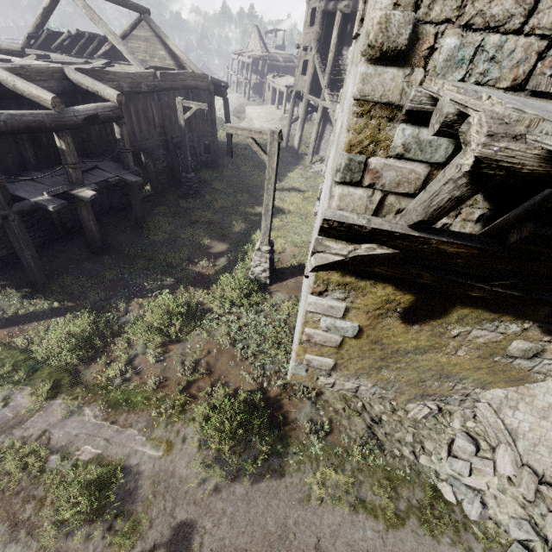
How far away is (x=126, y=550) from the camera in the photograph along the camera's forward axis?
4480 mm

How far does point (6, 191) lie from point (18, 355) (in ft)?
15.2

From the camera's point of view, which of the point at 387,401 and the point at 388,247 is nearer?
the point at 388,247

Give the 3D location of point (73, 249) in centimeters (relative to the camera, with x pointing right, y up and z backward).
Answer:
(-821, 107, -1120)

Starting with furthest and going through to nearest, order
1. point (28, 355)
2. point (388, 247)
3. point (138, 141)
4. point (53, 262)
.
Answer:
point (138, 141) > point (53, 262) > point (28, 355) > point (388, 247)

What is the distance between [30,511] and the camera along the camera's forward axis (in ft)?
15.8

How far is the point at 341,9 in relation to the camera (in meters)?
16.5

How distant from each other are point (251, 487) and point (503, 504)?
180 inches

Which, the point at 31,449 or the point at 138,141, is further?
the point at 138,141

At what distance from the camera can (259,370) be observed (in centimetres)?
720

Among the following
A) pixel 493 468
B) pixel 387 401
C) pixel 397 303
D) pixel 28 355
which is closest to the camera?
pixel 397 303

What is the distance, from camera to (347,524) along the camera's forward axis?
4.79 m

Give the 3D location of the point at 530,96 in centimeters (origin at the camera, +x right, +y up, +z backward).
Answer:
(261, 185, -283)

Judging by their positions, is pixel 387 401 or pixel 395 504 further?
pixel 387 401

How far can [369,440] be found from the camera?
5891 mm

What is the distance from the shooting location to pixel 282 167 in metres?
21.2

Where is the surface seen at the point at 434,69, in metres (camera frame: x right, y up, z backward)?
(1.63, 2.12, -2.84)

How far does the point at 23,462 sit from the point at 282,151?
24751mm

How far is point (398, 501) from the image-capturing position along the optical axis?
5086 millimetres

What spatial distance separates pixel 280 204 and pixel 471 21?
44.6 feet

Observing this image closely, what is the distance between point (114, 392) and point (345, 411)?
5500 millimetres

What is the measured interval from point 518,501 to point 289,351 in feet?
17.0

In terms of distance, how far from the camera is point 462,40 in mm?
2668
